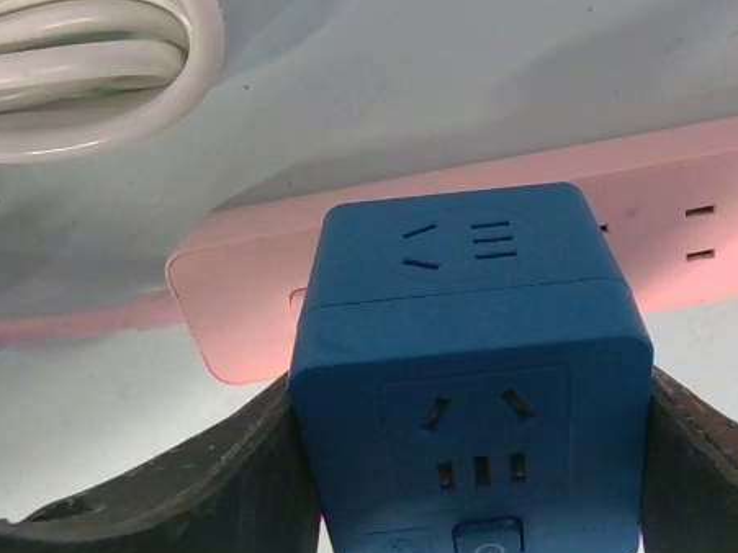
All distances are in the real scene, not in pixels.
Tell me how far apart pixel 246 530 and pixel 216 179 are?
127 millimetres

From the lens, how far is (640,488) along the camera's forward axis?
0.395ft

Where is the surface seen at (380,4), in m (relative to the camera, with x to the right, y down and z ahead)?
(0.003, -0.067, 0.175)

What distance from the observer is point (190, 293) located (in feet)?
0.618

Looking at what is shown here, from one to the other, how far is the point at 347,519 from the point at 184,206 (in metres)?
0.110

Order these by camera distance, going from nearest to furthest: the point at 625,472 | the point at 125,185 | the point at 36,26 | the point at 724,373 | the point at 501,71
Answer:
the point at 625,472
the point at 36,26
the point at 501,71
the point at 125,185
the point at 724,373

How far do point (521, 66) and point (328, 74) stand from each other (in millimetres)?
50

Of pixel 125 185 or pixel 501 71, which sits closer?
pixel 501 71

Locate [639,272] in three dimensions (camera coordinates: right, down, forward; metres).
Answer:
(0.071, -0.001, 0.177)

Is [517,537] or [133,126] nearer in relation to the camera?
[517,537]

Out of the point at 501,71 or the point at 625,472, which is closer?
the point at 625,472

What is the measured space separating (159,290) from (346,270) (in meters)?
0.103

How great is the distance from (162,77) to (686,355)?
0.176 metres

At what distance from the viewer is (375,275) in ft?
0.427

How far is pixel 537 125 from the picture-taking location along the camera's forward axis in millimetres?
187

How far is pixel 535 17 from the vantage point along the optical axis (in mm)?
173

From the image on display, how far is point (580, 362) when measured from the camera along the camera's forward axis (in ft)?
0.354

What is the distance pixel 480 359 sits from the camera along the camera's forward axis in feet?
0.358

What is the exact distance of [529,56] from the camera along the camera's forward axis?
17.8 centimetres

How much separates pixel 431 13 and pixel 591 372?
0.348 ft

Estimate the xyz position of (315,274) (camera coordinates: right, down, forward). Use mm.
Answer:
(-9, 0, 135)

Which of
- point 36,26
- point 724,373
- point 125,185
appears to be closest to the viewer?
point 36,26

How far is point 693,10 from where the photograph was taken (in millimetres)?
169
